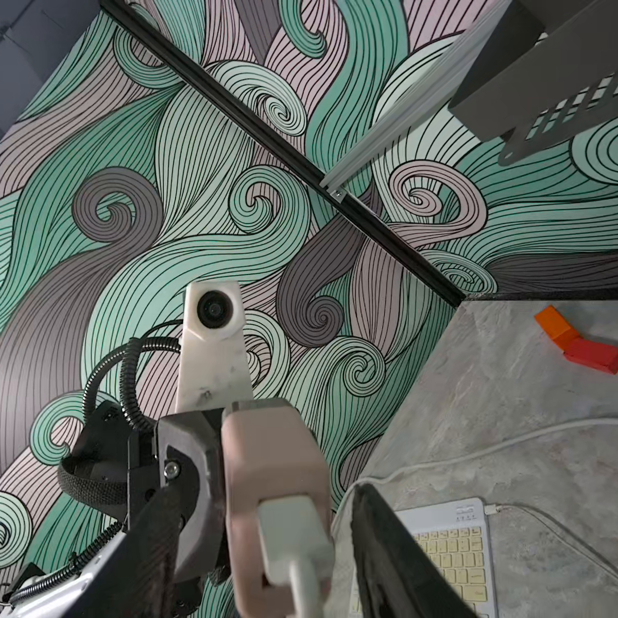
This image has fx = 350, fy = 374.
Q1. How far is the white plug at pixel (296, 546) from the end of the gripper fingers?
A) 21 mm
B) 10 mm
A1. A)

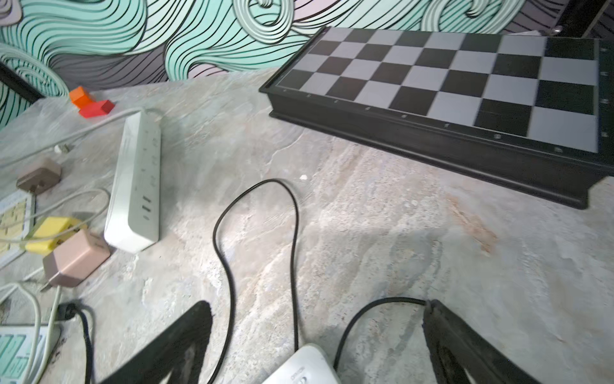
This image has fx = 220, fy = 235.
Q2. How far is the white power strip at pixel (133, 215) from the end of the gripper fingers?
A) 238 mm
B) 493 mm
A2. A)

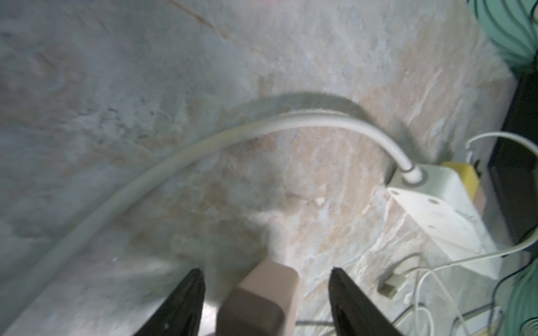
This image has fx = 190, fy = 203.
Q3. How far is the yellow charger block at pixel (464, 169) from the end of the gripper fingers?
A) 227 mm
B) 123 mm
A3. A)

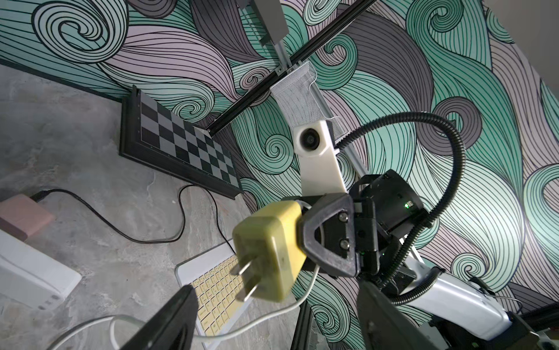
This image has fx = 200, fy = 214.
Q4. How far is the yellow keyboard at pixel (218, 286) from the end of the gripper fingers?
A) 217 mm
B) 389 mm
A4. B)

